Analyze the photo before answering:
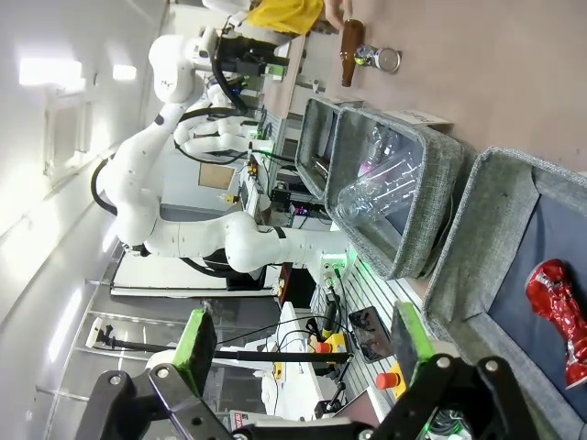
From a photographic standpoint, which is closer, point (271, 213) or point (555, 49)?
point (555, 49)

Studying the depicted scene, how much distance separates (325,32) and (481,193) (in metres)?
2.334

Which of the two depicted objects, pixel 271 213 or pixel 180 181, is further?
pixel 180 181

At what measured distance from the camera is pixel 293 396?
3.620 feet

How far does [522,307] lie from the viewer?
30.8cm

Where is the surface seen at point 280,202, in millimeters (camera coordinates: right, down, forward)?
(-107, -192, 2635)

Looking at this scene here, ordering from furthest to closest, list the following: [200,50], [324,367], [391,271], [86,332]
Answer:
[86,332]
[324,367]
[200,50]
[391,271]

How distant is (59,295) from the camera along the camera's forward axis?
269.2 centimetres

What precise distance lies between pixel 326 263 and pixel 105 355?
3.007m

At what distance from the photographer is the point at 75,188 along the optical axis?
9.315ft

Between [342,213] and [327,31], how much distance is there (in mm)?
2107

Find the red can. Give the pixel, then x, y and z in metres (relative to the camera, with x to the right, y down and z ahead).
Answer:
(559, 316), at (0.243, 0.082, 0.226)

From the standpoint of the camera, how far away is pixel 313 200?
2.636 metres

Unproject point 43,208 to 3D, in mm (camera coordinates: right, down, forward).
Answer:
(-2092, -149, 2226)

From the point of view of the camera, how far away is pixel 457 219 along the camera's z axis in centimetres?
33.5

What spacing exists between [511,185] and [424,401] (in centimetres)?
34.1

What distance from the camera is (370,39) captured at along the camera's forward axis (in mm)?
751

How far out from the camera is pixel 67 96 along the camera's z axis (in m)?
2.285
